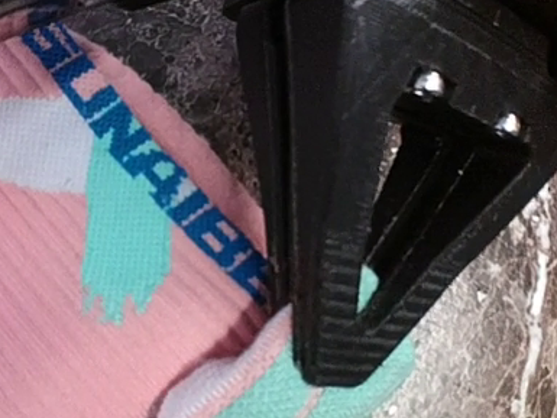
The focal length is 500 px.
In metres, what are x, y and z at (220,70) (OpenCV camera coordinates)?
(-0.018, -0.045, 0.156)

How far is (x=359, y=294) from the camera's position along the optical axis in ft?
0.322

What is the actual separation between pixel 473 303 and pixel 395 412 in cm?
4.4

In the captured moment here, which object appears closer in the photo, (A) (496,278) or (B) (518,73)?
(B) (518,73)

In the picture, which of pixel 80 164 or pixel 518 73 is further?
pixel 80 164

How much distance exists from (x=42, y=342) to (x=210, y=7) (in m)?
0.125

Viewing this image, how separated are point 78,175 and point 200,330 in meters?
0.047

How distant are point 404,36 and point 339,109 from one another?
0.048 ft

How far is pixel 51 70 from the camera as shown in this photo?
111 mm

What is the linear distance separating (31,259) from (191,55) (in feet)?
0.281

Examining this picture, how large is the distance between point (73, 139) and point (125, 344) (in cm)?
5.1

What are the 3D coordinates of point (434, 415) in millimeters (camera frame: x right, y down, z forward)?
(46, 60, 132)

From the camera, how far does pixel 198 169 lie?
121mm

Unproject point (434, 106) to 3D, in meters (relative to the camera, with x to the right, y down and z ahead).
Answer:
(0.027, -0.017, 0.082)

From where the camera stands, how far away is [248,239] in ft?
0.386

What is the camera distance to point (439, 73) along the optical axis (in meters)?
0.073

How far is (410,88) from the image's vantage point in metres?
0.076

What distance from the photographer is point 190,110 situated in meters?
0.147

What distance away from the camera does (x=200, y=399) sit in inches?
3.59

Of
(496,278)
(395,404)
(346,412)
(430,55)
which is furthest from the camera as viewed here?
(496,278)

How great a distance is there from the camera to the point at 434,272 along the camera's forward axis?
9.5 centimetres

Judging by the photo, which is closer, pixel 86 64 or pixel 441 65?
pixel 441 65

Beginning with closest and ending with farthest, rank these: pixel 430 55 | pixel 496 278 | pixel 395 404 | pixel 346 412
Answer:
pixel 430 55 → pixel 346 412 → pixel 395 404 → pixel 496 278
